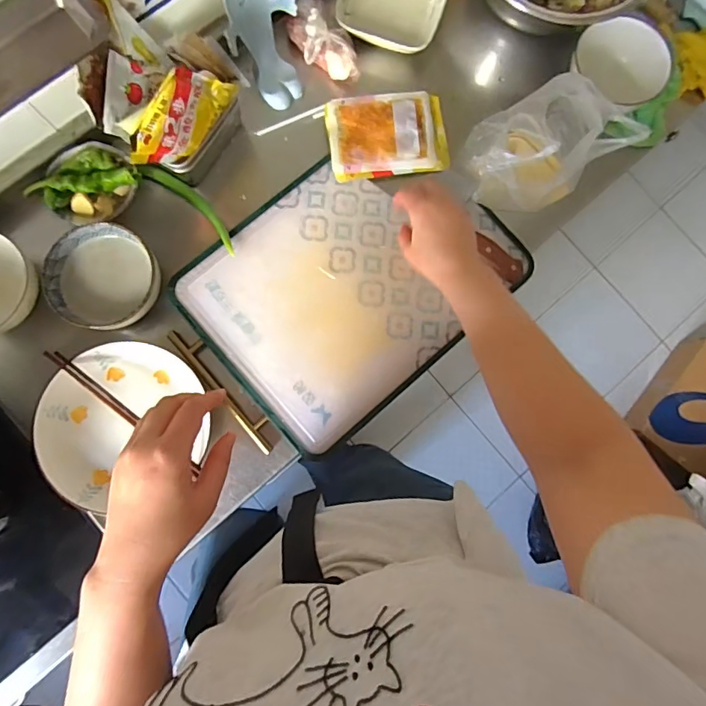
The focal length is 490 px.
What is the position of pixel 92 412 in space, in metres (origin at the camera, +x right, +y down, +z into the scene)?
(-0.331, 0.074, 0.628)

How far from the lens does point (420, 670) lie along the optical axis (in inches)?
9.17

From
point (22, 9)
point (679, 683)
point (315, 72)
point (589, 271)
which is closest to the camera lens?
point (679, 683)

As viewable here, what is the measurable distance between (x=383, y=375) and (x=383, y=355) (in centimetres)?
2.5

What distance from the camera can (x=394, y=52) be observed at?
2.290ft

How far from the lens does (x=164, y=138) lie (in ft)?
1.71

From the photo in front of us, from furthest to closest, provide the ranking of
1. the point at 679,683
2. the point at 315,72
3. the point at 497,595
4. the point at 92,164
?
the point at 315,72 → the point at 92,164 → the point at 497,595 → the point at 679,683

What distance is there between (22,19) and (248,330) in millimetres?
377

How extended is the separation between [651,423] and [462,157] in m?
1.04

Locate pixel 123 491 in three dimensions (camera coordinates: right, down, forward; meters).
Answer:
(-0.160, 0.096, 0.346)

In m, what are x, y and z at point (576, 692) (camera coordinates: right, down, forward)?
(0.091, 0.138, 0.200)

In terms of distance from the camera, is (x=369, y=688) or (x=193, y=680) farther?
(x=193, y=680)

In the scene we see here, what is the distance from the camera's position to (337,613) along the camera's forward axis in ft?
0.92

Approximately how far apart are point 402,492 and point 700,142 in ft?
5.70

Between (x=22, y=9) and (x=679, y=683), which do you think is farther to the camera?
(x=22, y=9)

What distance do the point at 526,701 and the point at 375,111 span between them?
0.64m

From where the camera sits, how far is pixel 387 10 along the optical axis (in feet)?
2.28

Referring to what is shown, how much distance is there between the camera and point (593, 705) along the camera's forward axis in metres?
0.19

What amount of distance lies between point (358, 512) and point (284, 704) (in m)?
0.24

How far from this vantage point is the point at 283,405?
2.022ft

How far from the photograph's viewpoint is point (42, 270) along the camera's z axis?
0.58m

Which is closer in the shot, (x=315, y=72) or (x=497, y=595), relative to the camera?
(x=497, y=595)

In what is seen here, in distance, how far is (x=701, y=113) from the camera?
1562 millimetres
